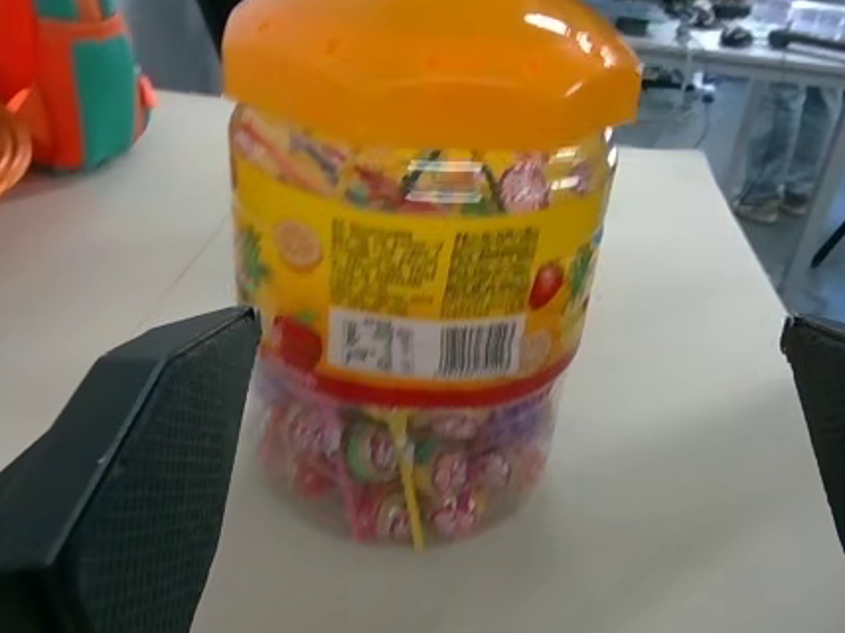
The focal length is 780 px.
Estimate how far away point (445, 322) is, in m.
0.246
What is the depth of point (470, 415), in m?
0.269
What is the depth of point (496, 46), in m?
0.216
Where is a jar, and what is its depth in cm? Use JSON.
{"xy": [417, 243], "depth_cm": 23.1}
